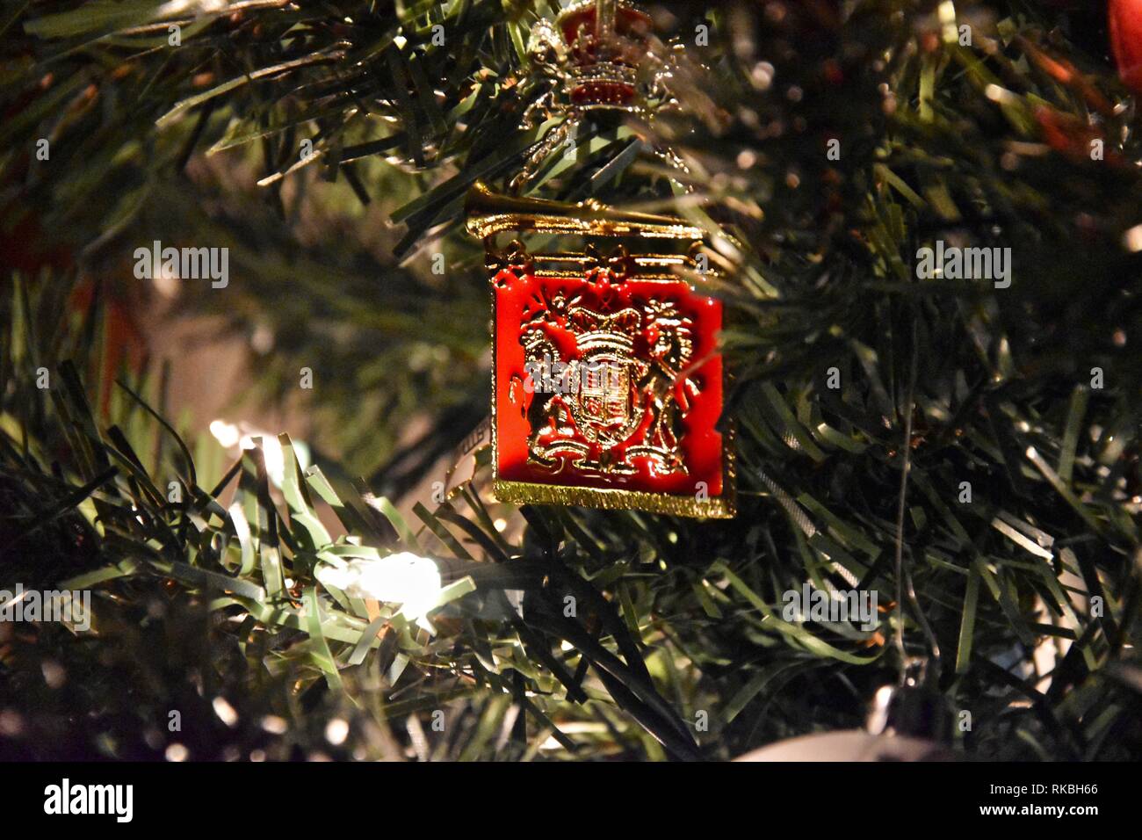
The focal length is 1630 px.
What is the Euclidean distance between the surface at 171,565 and the red ornament at 603,365 in cm? -> Approx. 9.1 cm
What is the Euclidean distance between the surface at 519,284 and the surface at 640,331 in cm? -> Approx. 3.0 cm
Need depth of the red ornament at 603,365 from the camera. In cm, please. -> Approx. 30.8 cm
What distance is the surface at 640,331 from the camera at in cm? -> Approx. 30.5 cm
Would the surface at 66,694 be more than 15 cm from the camera in this shot? True or false? -> True
please estimate depth for the surface at 171,565
In cm, please. -> Approx. 31.3 cm
